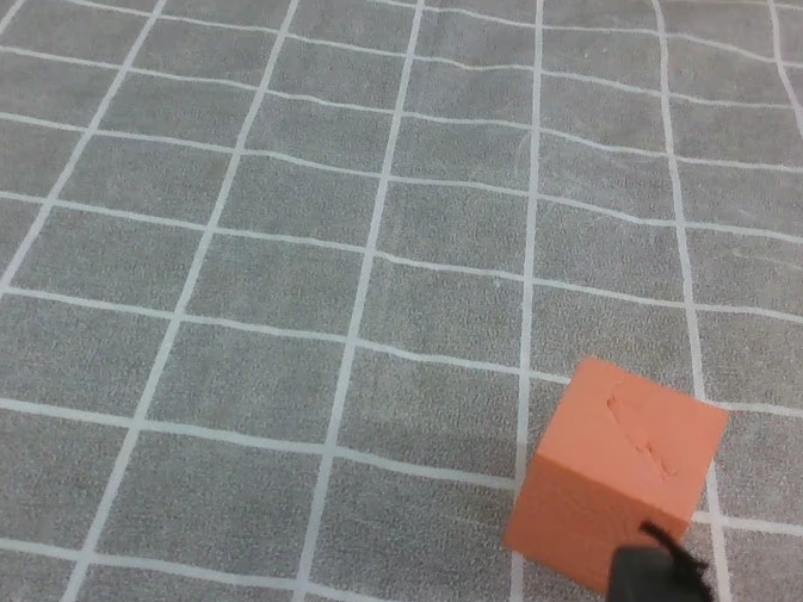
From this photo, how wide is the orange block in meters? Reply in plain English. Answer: It's about 0.033 metres across.
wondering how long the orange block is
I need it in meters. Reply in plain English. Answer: I'd put the orange block at 0.047 metres.
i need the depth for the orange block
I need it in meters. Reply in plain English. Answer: 0.230 metres.
